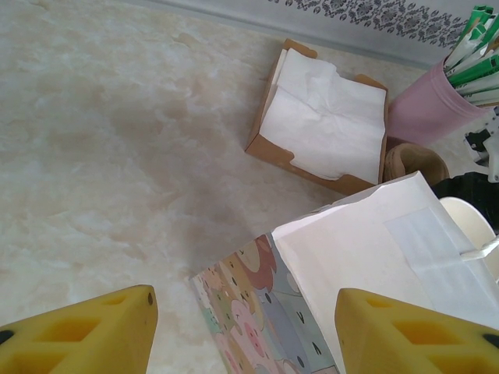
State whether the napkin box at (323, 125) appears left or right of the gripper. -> The napkin box at (323, 125)? right.
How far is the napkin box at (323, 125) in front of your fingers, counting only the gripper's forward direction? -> Close to 41.2 cm.
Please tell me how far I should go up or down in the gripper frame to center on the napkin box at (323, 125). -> Move 4.9 cm down.
